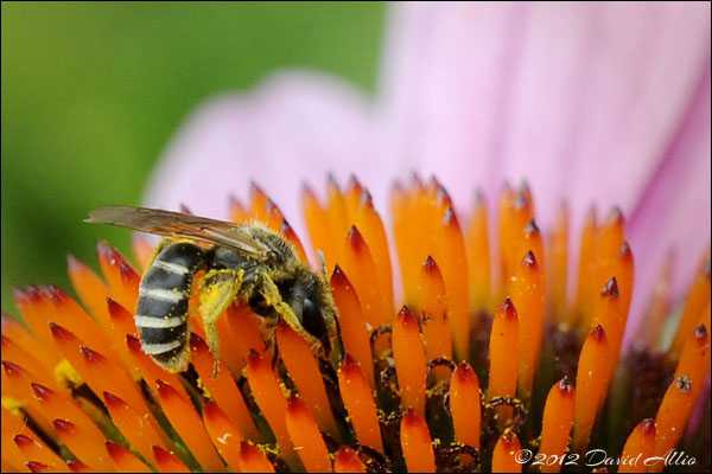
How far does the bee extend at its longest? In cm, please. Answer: approximately 1.2 cm
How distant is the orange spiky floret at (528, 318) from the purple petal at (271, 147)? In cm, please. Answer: approximately 4.2 cm
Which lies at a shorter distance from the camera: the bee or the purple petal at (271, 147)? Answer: the bee
